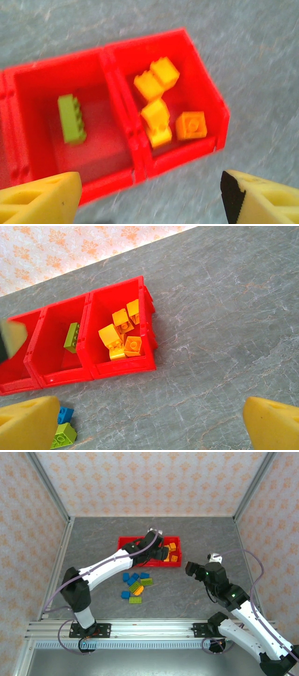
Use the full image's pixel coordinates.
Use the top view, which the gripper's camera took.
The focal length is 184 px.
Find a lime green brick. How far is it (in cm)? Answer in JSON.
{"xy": [71, 118], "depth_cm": 24.8}
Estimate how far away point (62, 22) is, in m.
0.336
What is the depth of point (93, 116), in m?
0.285
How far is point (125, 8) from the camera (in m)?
0.364
